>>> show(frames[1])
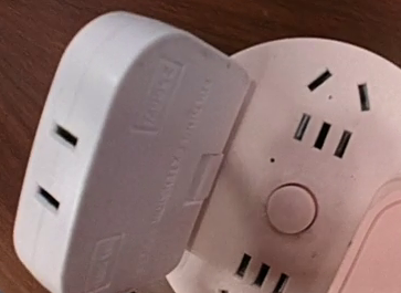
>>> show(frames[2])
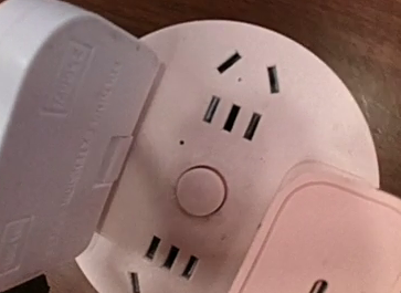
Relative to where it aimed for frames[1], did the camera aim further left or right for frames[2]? Right.
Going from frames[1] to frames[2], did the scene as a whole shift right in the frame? No.
